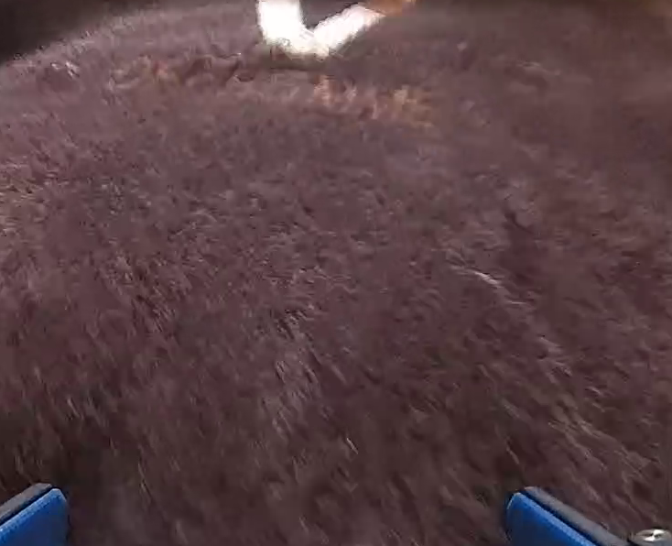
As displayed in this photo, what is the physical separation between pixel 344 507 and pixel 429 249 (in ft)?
0.28

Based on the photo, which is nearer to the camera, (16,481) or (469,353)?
(16,481)

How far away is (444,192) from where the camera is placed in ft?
0.70

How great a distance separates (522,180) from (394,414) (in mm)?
106

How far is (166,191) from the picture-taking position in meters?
0.21

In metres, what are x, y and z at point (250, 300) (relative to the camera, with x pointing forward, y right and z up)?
(0.178, -0.022, -0.007)

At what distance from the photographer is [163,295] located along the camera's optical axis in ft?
0.59

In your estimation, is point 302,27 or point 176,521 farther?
point 302,27

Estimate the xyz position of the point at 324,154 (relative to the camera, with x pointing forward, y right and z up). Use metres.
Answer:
(0.227, -0.004, 0.040)

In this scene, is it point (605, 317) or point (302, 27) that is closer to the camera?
point (605, 317)

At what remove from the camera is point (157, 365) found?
161mm

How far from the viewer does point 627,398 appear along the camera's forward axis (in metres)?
0.15

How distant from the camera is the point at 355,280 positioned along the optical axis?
18.3 centimetres

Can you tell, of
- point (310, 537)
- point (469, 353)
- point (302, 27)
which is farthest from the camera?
point (302, 27)

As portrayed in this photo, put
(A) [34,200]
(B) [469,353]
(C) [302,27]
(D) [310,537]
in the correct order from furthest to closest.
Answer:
(C) [302,27] > (A) [34,200] > (B) [469,353] > (D) [310,537]

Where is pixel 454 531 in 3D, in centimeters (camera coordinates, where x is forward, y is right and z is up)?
(13.0, 2.5, -5.2)

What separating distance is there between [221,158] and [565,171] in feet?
0.39

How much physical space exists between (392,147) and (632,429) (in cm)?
12.6

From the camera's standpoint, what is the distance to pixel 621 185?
22.3cm

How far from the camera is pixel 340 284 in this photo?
18.2cm

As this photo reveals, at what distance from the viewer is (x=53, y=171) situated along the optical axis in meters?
0.22

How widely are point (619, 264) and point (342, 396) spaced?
9.7cm

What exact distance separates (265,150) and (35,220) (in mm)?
80
